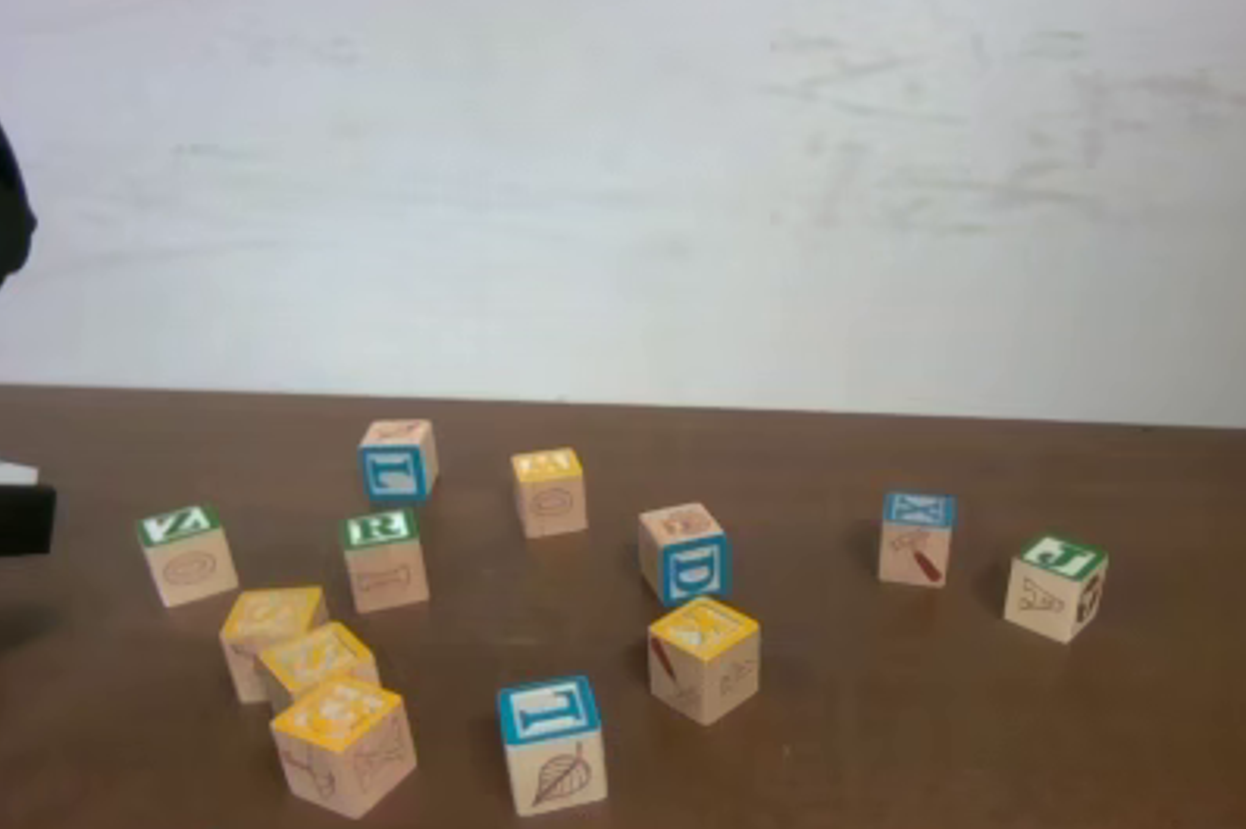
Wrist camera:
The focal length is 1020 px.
Prompt: Using pixel coordinates with the origin at the top-left corner, does the leaf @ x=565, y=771 have a larger x value than the block @ x=342, y=736?
A: no
B: yes
Response: B: yes

Prompt: Which has fewer pixel columns between it and the image's right edge: the leaf or the block @ x=342, y=736?
A: the leaf
B: the block
Response: A: the leaf

